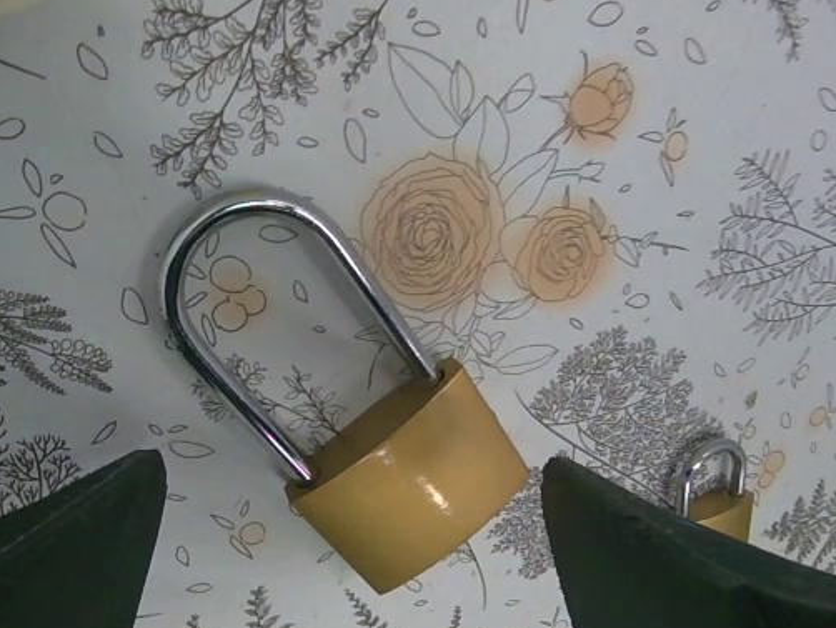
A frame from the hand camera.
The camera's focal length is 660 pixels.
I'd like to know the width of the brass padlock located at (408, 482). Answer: Around 1.8 in, I'd say.
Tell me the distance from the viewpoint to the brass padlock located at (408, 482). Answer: Around 6.6 in.
